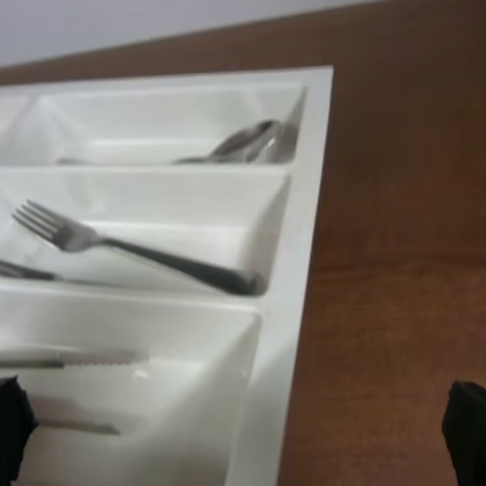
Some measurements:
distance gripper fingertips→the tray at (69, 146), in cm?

Distance is 37.6 centimetres.

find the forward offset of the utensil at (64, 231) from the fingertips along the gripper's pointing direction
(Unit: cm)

23.1 centimetres in the pointing direction.

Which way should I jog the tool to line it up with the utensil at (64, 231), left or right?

The answer is left.

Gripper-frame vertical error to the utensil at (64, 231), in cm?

It's 5.9 centimetres down in the gripper's frame.

